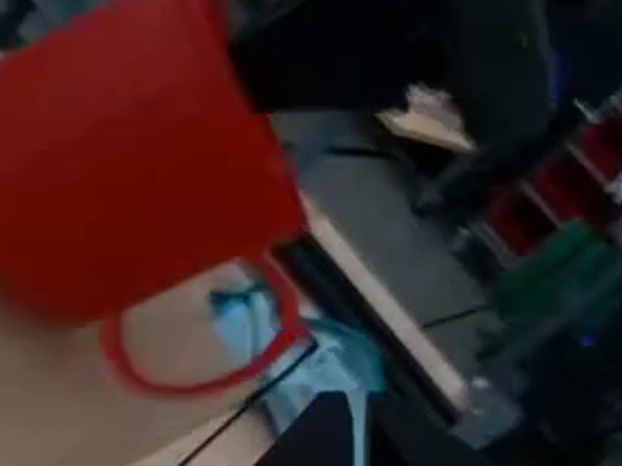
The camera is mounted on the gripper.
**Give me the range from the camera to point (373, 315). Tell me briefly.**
0.769 m from the camera.

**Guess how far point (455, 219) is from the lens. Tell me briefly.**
Looks like 4.461 m.

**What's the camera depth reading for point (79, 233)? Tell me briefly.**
0.196 m.

